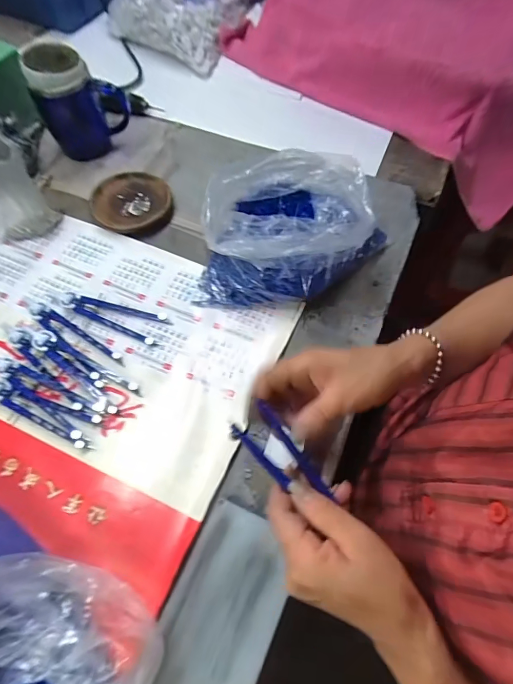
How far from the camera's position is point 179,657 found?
0.323m

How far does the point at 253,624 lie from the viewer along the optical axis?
1.105ft

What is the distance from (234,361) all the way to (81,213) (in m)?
0.328

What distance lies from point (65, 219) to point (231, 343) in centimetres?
32.7

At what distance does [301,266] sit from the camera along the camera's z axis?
44.5 centimetres

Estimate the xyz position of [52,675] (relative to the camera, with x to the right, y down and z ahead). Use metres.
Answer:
(-0.162, 0.264, 0.312)

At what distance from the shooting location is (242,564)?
35.8 centimetres

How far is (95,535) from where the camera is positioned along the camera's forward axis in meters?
0.380

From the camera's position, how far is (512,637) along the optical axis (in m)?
0.214

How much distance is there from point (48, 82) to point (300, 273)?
430mm

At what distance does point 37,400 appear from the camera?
0.439 m

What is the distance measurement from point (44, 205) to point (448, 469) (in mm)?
586

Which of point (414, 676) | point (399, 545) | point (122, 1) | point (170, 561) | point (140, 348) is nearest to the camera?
point (414, 676)

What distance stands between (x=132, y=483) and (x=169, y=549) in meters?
0.074

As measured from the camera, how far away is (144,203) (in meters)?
0.575

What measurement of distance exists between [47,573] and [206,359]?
0.247m

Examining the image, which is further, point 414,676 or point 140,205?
point 140,205

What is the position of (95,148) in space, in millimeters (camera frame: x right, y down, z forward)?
(-251, -303, 616)

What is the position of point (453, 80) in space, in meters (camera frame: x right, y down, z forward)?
(0.286, -0.380, 0.573)

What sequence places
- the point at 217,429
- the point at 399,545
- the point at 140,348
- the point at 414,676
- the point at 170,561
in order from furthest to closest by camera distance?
the point at 140,348
the point at 217,429
the point at 170,561
the point at 399,545
the point at 414,676

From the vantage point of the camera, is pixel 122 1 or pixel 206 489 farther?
pixel 122 1

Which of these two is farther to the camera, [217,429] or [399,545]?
[217,429]

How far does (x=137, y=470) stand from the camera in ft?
1.334
